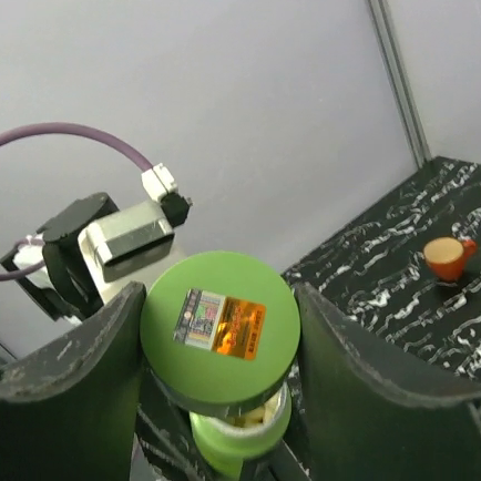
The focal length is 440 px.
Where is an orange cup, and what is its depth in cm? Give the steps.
Position in the image: (448, 254)
Edges: (435, 273), (456, 239)
Apparent size = sqrt((456 - 435)**2 + (273 - 239)**2) = 40 px
Physical size ~ 6.7 cm
Depth = focal length * physical size / apparent size = 440 * 6.7 / 40 = 73.7 cm
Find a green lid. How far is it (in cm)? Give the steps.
Position in the image: (208, 381)
Edges: (151, 367), (293, 296)
Apparent size = sqrt((293 - 151)**2 + (367 - 296)**2) = 159 px
Physical size ~ 4.6 cm
Depth = focal length * physical size / apparent size = 440 * 4.6 / 159 = 12.7 cm
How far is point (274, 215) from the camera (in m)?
0.969
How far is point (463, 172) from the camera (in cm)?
95.5
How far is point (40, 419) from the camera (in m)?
0.062
